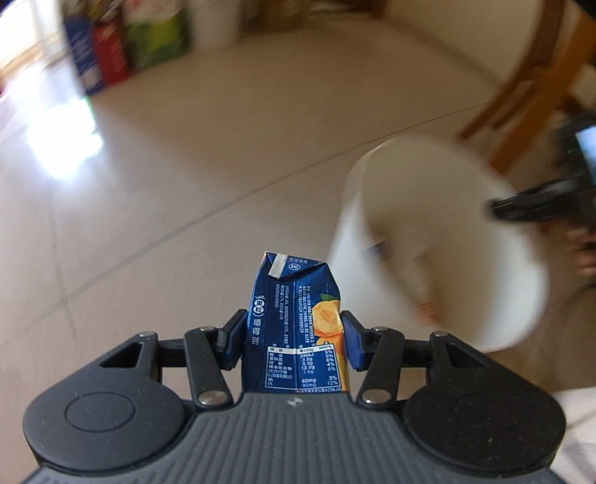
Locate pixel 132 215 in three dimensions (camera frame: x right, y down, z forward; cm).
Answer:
(-34.7, -7.5, 52.0)

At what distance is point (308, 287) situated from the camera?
0.144 m

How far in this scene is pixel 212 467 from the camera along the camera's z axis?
0.039m

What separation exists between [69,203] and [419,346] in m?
0.762

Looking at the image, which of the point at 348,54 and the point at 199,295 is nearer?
the point at 199,295

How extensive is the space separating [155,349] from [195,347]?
0.014 metres

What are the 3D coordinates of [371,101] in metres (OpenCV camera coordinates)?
(0.244, -0.487, 0.806)

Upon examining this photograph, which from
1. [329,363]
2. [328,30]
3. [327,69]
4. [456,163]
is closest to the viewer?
[329,363]

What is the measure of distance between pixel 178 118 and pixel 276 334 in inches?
30.20

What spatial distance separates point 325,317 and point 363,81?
1.020 m

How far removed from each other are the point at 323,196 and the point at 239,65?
2.287 ft

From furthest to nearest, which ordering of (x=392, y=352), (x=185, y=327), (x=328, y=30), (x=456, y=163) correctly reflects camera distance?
(x=328, y=30)
(x=185, y=327)
(x=456, y=163)
(x=392, y=352)

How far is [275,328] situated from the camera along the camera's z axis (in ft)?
0.418

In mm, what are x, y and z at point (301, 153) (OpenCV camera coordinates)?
(11, -230, 642)

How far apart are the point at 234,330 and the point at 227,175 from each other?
20.85 inches

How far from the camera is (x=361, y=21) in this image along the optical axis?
1.399m

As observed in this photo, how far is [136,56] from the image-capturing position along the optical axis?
0.793 m

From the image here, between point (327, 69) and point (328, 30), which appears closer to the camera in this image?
point (327, 69)

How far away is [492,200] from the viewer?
11.34 inches

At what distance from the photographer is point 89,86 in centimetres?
73.8

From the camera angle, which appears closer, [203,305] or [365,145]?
[203,305]

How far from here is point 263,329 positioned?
0.127 meters

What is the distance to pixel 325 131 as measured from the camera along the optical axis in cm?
69.3
